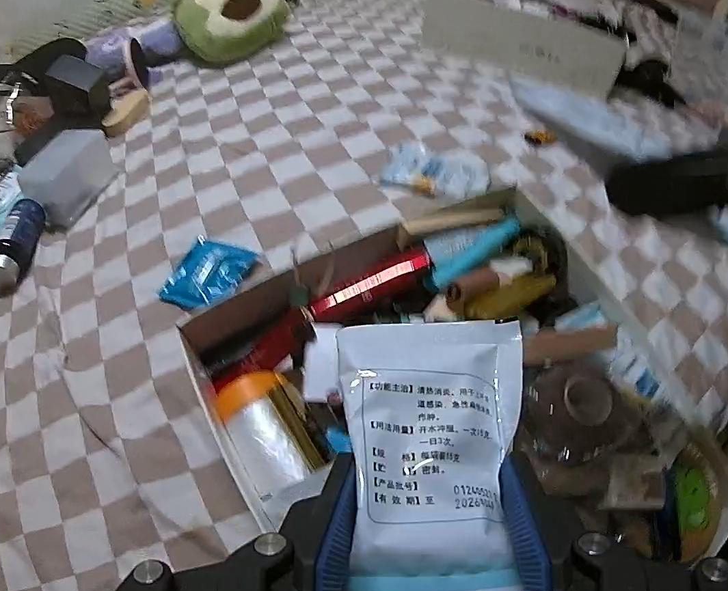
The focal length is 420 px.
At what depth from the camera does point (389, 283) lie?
261mm

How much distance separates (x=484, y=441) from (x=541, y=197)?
33.5 centimetres

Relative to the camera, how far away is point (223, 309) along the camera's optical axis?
9.96 inches

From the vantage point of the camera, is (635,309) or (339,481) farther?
(635,309)

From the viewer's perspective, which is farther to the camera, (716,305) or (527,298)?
(716,305)

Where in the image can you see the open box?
(206, 381)

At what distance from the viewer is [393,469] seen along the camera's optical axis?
10.9cm

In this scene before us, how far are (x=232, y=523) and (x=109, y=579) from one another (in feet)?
0.325

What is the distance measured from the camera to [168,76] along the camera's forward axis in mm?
576

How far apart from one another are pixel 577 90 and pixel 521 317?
0.491 meters

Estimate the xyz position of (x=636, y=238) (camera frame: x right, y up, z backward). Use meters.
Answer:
(0.267, 0.066, -0.354)

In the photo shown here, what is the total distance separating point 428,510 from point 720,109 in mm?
815

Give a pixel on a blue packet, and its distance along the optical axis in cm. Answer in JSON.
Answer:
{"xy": [206, 276], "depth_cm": 31.5}

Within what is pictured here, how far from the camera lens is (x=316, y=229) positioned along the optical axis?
1.174 ft

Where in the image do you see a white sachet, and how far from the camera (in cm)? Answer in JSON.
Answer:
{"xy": [432, 409], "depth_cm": 12.0}

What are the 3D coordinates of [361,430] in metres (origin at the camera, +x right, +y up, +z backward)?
(-0.001, -0.038, -0.116)

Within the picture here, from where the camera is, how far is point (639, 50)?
705 mm

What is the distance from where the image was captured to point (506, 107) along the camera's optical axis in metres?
0.493

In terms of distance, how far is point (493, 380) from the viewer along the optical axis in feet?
0.411
